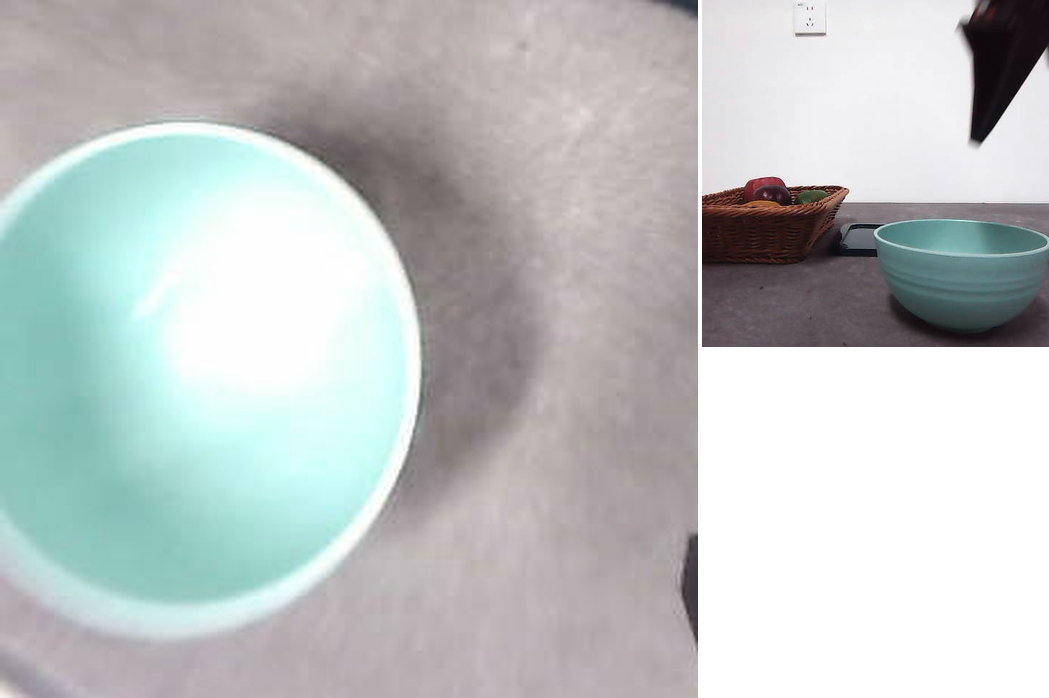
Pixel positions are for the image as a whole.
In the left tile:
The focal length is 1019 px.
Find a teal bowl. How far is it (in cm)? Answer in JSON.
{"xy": [180, 375], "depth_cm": 29.3}
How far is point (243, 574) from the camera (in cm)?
24.4
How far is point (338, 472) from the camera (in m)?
0.264
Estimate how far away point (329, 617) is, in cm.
28.1
